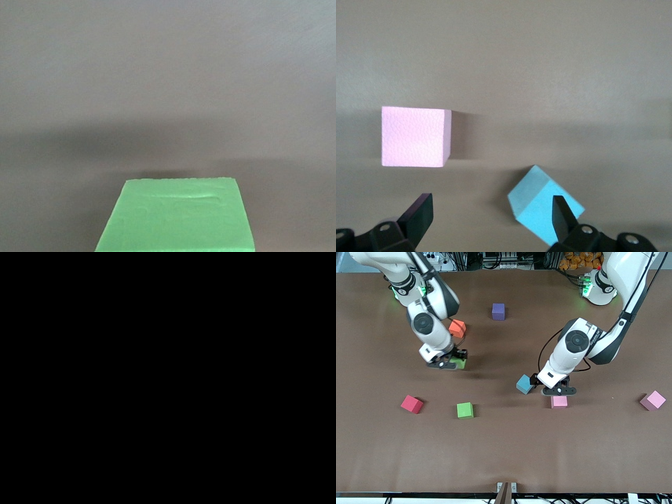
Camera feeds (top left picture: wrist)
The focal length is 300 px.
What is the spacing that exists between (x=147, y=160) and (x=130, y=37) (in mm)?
92

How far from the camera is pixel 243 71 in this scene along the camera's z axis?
216 mm

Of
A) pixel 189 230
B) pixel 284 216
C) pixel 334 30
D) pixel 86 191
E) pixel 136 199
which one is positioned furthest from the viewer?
pixel 86 191

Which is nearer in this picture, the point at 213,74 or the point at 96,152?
the point at 213,74

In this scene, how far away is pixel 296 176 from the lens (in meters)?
0.221

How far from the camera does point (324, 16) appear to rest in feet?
0.658

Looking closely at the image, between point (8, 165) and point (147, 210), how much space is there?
17.5 cm

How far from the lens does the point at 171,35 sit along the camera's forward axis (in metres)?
0.222

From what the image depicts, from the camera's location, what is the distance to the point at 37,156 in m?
0.256

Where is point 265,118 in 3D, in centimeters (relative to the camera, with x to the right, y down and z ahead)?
(7.2, -0.5, 21.9)

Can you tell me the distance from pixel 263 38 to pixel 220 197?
4.90 inches

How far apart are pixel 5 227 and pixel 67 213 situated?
0.059 metres

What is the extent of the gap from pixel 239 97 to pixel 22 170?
18.5cm

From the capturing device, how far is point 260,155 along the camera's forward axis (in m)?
0.224

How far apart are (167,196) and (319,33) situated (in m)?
0.154

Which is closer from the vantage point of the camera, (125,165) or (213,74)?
(213,74)

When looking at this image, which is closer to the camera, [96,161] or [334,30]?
[334,30]

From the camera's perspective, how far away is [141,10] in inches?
8.77

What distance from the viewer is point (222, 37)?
21.5cm

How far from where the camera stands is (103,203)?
0.253 meters

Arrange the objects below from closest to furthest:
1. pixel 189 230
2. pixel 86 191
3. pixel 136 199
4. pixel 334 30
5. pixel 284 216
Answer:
pixel 189 230 → pixel 136 199 → pixel 334 30 → pixel 284 216 → pixel 86 191

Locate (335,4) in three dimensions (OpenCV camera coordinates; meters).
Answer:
(0.113, -0.083, 0.198)

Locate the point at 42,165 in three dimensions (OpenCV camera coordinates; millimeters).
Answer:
(-102, 33, 257)
